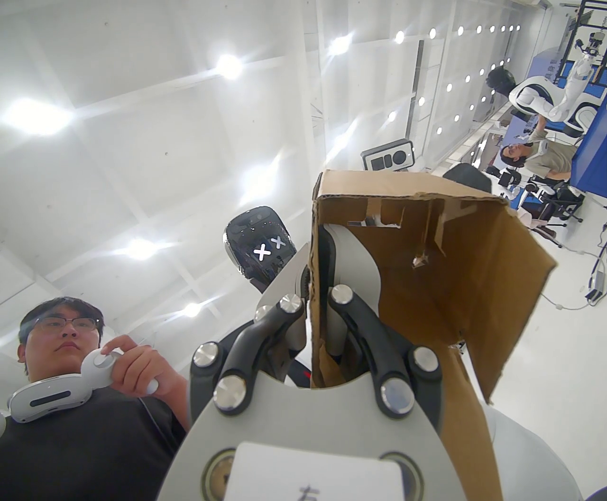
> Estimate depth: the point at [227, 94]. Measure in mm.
3007 millimetres
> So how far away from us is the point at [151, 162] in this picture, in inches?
114 inches
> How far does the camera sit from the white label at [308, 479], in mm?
41 millimetres
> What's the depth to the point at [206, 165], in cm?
326 centimetres
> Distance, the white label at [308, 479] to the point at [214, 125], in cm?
372 centimetres
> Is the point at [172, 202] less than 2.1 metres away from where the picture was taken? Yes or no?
No
